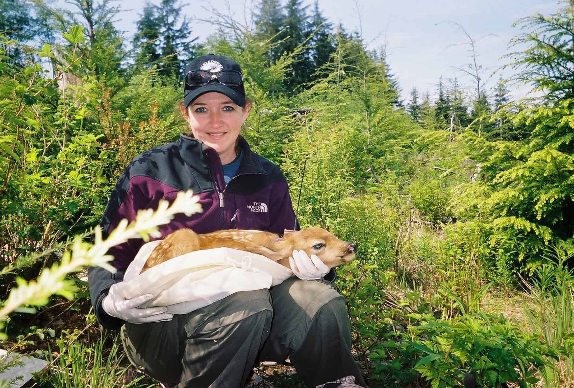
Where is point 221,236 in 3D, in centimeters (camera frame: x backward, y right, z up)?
(-241, -38, -25)

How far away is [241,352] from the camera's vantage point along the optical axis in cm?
207

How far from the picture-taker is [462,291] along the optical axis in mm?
3623

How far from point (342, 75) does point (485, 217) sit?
12.1 m

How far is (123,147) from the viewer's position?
367 centimetres

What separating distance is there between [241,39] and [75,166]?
8.00m

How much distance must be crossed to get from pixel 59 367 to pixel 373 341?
7.05 ft

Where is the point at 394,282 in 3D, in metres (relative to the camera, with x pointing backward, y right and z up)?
(-4.58, 1.21, -0.99)

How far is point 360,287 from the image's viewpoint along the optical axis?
3357mm

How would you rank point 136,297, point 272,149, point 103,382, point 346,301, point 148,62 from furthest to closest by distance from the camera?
point 148,62 > point 272,149 > point 346,301 > point 103,382 > point 136,297

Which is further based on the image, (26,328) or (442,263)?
(442,263)

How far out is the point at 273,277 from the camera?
7.66 feet

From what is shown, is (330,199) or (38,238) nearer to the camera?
(38,238)

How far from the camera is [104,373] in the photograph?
106 inches

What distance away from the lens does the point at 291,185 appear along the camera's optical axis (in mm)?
5320

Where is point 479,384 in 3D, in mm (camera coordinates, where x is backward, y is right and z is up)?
(-2285, 1071, -1063)

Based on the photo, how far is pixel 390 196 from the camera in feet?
19.0

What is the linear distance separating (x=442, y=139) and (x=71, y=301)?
17.0 ft

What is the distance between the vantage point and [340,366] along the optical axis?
2221 millimetres

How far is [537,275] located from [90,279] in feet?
15.5

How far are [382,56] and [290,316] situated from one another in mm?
12359

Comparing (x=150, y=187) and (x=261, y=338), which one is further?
(x=150, y=187)

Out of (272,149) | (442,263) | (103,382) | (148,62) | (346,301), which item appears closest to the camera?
(103,382)
